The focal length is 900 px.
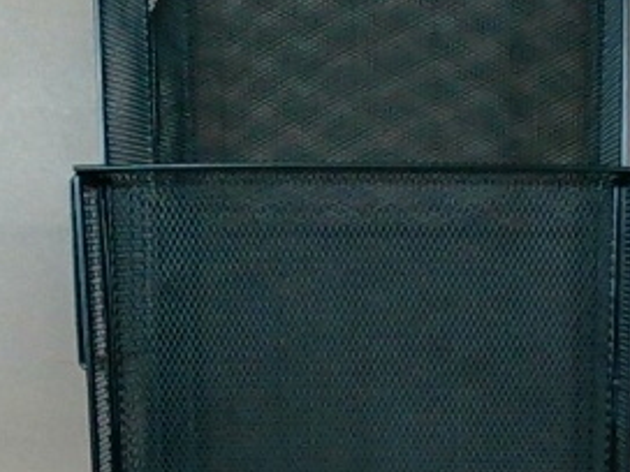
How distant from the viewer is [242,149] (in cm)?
56.0

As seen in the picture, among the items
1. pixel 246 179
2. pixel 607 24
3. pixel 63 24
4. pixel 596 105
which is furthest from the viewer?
pixel 63 24

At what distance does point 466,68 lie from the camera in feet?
1.763

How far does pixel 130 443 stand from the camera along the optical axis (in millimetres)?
445

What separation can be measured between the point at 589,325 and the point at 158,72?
28.7 cm

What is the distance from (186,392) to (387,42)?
24.2cm

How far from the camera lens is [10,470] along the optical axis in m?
0.583

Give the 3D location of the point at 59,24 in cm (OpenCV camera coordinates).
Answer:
(-14.9, -12.4, 57.5)

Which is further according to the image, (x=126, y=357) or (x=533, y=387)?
(x=533, y=387)

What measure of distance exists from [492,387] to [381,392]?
68 millimetres

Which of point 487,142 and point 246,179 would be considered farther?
point 487,142

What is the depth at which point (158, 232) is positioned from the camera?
0.484 metres

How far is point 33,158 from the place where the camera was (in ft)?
1.898

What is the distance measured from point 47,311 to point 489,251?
27.5 cm

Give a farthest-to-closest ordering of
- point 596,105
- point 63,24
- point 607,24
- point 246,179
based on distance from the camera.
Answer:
point 63,24, point 596,105, point 607,24, point 246,179

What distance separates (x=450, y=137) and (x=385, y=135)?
0.039m

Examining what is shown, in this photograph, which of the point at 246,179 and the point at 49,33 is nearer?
the point at 246,179

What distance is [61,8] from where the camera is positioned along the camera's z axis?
575 millimetres

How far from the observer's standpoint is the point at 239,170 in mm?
412

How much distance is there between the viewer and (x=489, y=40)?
53.4cm

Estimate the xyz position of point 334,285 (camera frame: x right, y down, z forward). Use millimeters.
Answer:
(13, 31, 548)

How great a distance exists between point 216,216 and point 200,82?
80 millimetres

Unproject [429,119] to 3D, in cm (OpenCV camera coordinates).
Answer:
(6.9, -6.9, 54.2)
